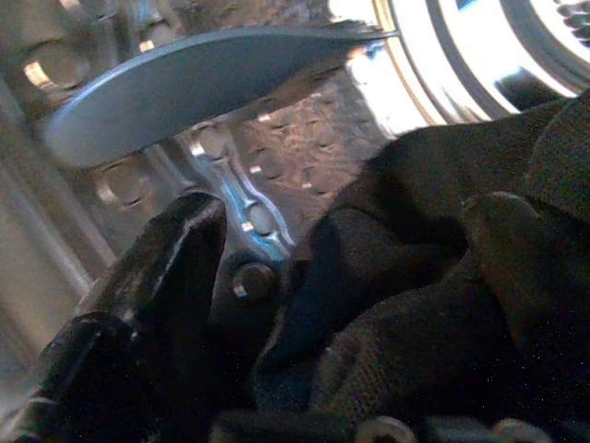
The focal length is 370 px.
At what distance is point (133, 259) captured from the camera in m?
0.063

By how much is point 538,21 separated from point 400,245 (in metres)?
0.379

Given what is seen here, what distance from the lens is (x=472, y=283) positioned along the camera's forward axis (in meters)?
0.089

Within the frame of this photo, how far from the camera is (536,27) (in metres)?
0.364

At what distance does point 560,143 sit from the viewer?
91 mm

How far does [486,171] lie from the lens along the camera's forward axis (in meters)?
0.117

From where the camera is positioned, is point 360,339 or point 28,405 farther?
point 360,339

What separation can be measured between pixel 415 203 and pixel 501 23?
350 millimetres

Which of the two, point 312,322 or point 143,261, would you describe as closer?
point 143,261

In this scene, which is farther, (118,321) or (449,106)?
(449,106)

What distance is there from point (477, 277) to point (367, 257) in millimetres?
28

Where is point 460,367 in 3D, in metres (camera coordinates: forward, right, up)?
(0.072, 0.032, -0.029)

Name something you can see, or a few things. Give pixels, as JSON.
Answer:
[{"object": "grey paddle", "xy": [203, 83]}]

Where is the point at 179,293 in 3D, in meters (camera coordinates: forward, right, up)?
(0.066, -0.021, -0.014)

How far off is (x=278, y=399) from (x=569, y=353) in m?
0.057

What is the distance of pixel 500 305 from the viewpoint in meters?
0.084

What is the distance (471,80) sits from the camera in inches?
15.46

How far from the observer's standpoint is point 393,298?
0.279 feet
